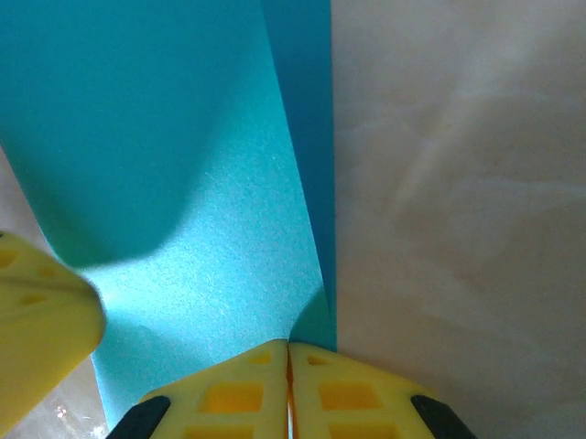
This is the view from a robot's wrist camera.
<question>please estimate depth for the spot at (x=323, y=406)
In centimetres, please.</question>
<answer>The camera is separated from the spot at (x=323, y=406) by 6.4 cm.</answer>
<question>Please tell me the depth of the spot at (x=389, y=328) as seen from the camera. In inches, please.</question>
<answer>The spot at (x=389, y=328) sits 3.0 in from the camera.</answer>
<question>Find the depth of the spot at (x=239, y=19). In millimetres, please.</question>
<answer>The depth of the spot at (x=239, y=19) is 74 mm.</answer>
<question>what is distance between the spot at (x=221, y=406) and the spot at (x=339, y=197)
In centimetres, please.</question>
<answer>The spot at (x=221, y=406) and the spot at (x=339, y=197) are 4.8 cm apart.</answer>
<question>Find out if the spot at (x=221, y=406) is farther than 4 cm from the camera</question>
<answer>yes</answer>
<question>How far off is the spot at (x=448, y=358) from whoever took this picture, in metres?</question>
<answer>The distance between the lens and the spot at (x=448, y=358) is 0.071 m.</answer>
